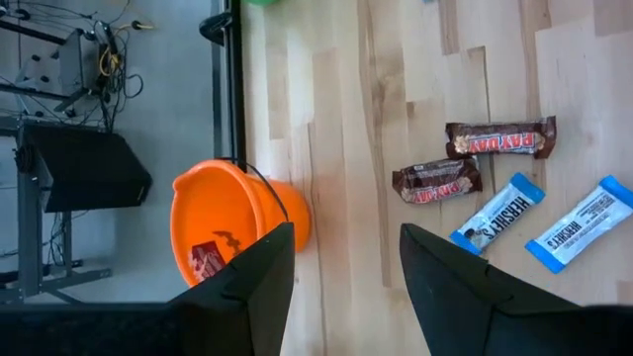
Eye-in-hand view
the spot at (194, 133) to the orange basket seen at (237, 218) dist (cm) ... 168.6
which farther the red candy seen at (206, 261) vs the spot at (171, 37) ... spot at (171, 37)
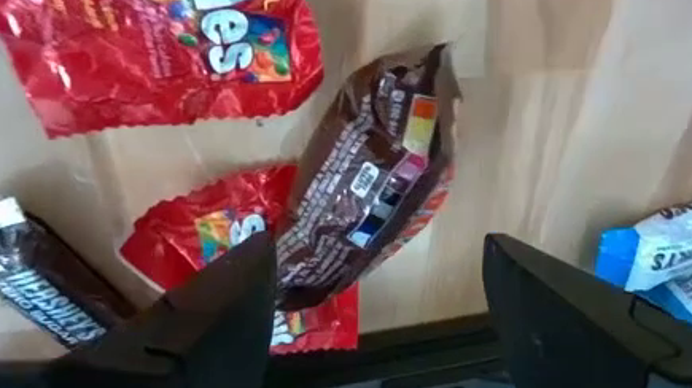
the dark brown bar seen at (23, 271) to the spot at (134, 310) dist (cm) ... 4.0
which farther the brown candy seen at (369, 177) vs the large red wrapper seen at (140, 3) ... brown candy
